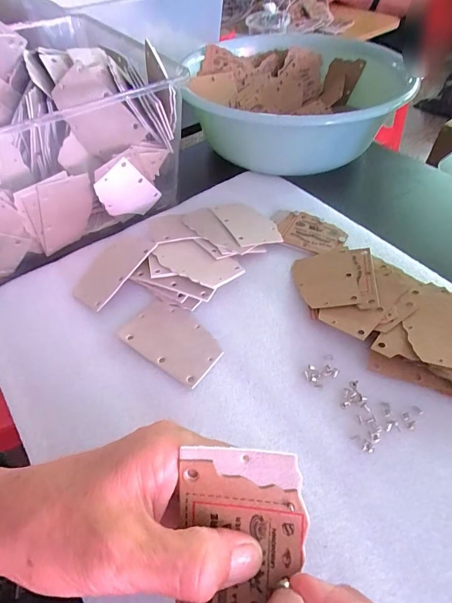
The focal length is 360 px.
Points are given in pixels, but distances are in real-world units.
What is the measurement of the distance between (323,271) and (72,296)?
0.793ft

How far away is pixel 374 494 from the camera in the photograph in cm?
22.8

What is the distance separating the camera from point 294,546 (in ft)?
0.494

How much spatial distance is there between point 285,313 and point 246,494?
0.609 ft

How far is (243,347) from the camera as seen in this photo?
301mm

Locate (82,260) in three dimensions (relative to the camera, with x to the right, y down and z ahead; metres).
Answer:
(-0.149, -0.042, 0.369)

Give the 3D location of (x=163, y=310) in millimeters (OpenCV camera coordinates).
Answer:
(-57, 8, 326)

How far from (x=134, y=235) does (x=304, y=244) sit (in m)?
0.180

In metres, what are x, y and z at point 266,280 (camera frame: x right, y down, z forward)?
(0.039, -0.020, 0.343)

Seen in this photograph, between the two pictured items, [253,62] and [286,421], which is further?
[253,62]

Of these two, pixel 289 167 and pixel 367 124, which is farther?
pixel 289 167

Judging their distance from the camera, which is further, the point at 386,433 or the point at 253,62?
the point at 253,62

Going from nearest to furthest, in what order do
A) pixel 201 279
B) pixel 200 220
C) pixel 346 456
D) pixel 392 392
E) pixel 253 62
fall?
pixel 346 456 < pixel 392 392 < pixel 201 279 < pixel 200 220 < pixel 253 62

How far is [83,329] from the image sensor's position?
0.323 metres

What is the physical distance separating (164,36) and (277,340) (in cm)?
72.3

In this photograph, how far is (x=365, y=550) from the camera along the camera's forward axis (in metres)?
0.210

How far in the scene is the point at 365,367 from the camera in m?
0.281

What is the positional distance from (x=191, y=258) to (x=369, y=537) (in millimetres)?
254

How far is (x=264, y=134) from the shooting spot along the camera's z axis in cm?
38.5

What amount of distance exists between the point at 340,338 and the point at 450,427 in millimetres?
97

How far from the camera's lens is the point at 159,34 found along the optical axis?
0.703 m

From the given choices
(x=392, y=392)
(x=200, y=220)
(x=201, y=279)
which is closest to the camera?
(x=392, y=392)

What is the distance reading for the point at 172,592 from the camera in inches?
5.06
